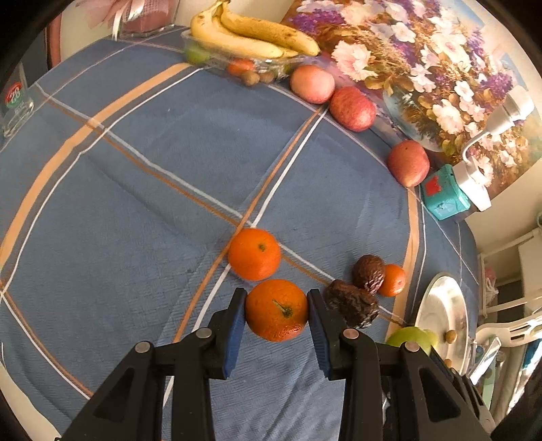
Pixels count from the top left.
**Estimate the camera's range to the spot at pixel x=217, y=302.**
Close to 14.8 cm.

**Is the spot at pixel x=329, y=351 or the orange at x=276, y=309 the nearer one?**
Going with the spot at pixel x=329, y=351.

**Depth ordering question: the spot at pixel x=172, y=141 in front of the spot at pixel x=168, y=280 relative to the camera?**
No.

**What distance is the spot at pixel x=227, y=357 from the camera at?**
Looks like 6.8 cm.

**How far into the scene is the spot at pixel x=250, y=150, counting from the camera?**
The spot at pixel x=250, y=150 sits about 20.2 cm away.

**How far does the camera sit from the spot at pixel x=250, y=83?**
The depth is 23.3 cm.

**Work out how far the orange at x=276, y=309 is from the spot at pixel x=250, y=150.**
approx 16.4 cm

